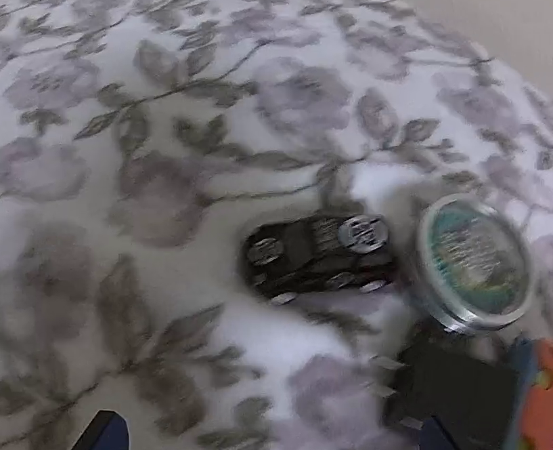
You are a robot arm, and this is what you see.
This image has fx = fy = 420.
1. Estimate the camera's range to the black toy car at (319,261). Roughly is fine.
17 centimetres
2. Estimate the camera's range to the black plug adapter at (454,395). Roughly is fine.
15 centimetres
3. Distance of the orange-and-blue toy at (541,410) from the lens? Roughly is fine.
16 centimetres
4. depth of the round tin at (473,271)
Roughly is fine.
18 centimetres
